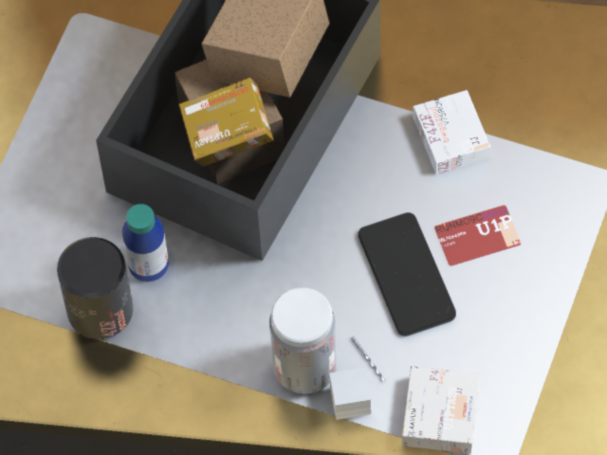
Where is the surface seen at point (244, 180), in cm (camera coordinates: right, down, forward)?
(-6.7, -5.3, 317.0)

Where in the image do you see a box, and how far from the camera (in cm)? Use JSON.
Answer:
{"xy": [226, 122], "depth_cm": 306.4}

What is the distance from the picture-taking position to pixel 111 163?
309.8 cm

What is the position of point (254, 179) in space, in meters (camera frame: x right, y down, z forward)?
(-0.055, -0.054, 3.170)

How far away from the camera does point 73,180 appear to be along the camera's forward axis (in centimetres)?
318.0

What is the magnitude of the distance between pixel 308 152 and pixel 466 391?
32.9 centimetres

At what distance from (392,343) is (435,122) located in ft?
0.887

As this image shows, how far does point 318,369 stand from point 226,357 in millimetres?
127

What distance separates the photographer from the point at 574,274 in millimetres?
3105

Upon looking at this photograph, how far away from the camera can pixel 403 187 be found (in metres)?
3.163

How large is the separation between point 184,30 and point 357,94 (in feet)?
0.703

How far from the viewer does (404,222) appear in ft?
10.278

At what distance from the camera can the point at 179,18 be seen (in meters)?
3.136

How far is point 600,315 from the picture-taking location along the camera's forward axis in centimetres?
308.2

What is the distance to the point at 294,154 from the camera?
3068 millimetres
